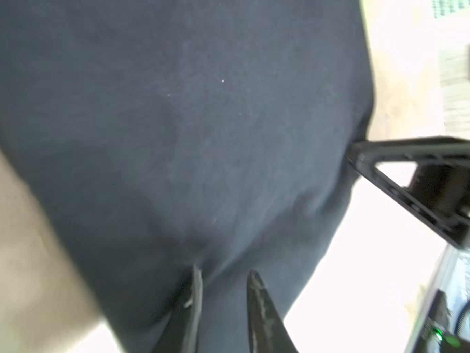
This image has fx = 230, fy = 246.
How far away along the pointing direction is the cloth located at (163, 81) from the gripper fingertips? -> roughly 3 centimetres
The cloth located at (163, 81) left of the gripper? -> yes
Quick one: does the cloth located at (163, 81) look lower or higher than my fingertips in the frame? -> higher
